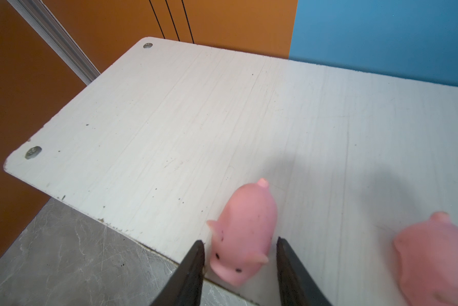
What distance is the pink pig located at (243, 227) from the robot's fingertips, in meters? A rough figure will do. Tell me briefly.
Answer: Measured at the fingertips, my distance to the pink pig located at (243, 227) is 0.02 m.
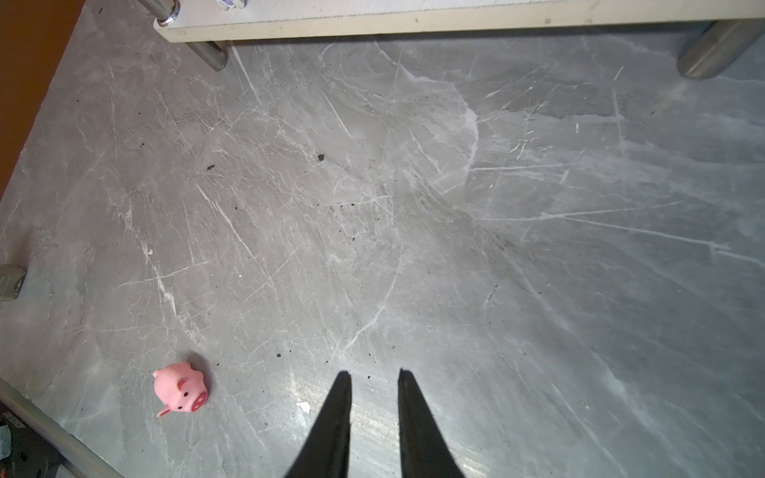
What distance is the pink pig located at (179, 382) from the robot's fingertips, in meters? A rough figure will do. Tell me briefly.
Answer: Measured at the fingertips, my distance to the pink pig located at (179, 382) is 0.23 m.
